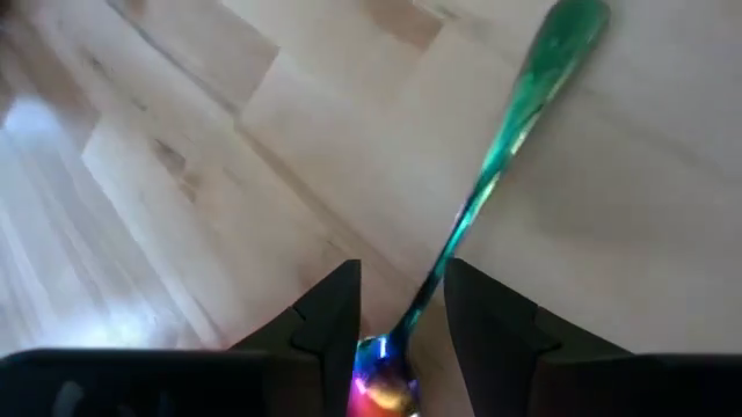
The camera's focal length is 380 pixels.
Question: Looking at the gripper, is the iridescent purple-green spoon at pixel x=510, y=139 off to its left or its right?
Answer: Looks like right.

Question: How far does the arm still need to advance before the fingertips are even with the iridescent purple-green spoon at pixel x=510, y=139? Roughly is fine.
Answer: Roughly 20mm.

Question: In the camera on the hand, the iridescent purple-green spoon at pixel x=510, y=139 is how much up or down from the gripper center line? Roughly is fine.
Answer: A correction of 37mm up.

